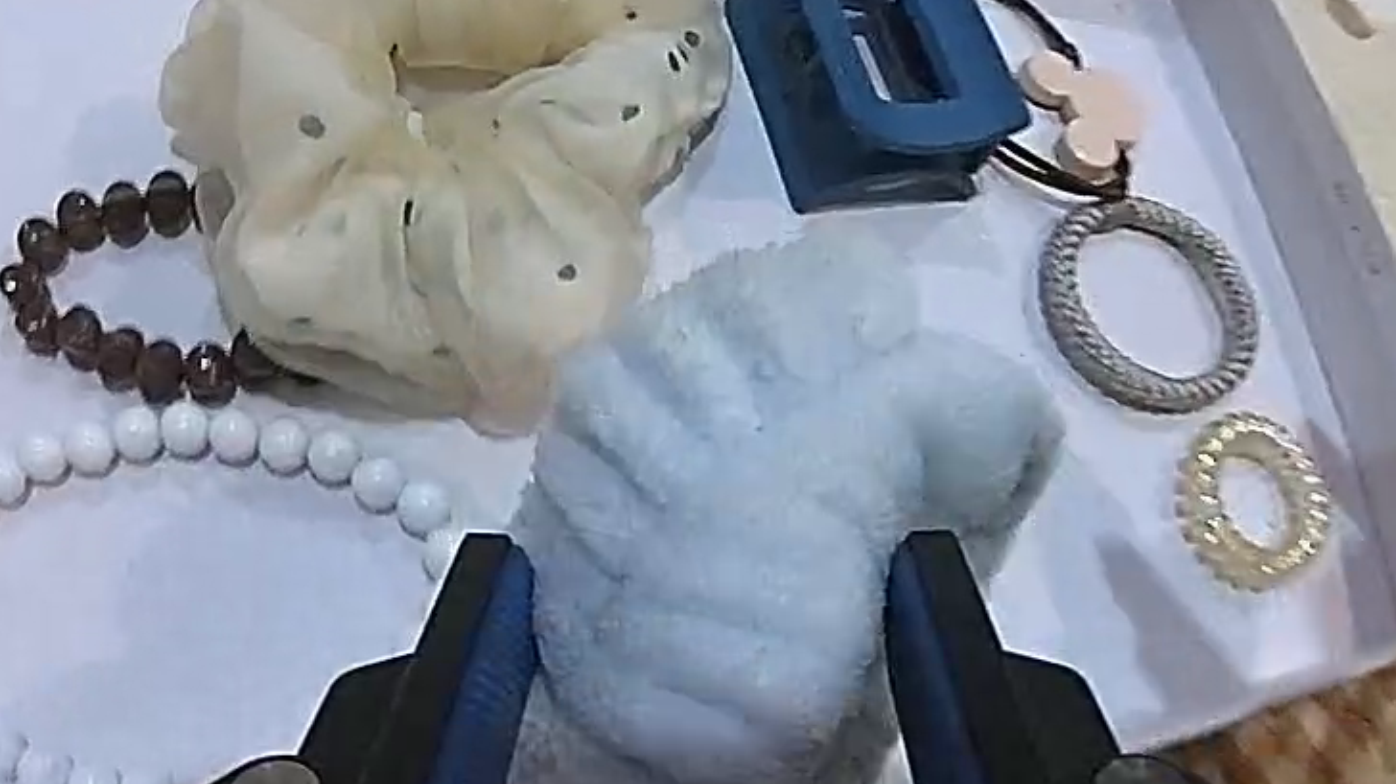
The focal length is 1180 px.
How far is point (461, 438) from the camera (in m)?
0.212
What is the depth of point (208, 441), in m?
0.194
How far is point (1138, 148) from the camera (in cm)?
29.7
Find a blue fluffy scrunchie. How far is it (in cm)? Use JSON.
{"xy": [771, 528], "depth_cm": 10.6}
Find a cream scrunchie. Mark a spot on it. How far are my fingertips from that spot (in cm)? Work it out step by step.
Where the fingertips would meet: pixel (712, 570), depth: about 13.1 cm
Cream scrunchie: pixel (434, 125), depth: about 21.0 cm
Ahead = object depth - fingertip depth = 21.0 - 13.1 = 7.9 cm
Right of the fingertips: about -5.1 cm
Down from the fingertips: about -6.0 cm
Distance = sqrt(ahead^2 + right^2 + down^2) = sqrt(7.9^2 + (-5.1)^2 + (-6.0)^2) = 11.2 cm
